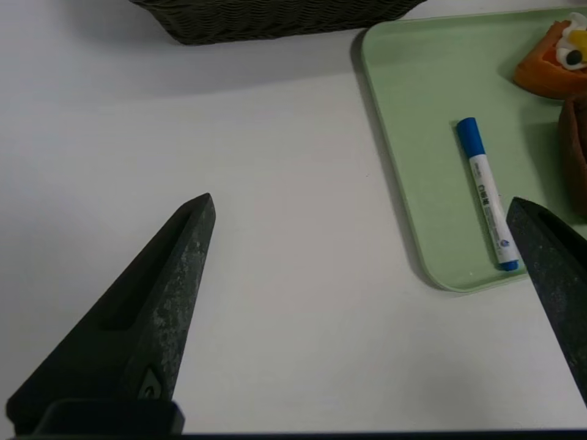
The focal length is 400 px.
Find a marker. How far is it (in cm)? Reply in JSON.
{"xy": [496, 234], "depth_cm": 34.4}
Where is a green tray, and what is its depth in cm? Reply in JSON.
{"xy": [439, 62], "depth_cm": 39.8}
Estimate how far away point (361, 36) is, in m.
0.394
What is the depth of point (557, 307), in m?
0.098
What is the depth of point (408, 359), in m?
0.320
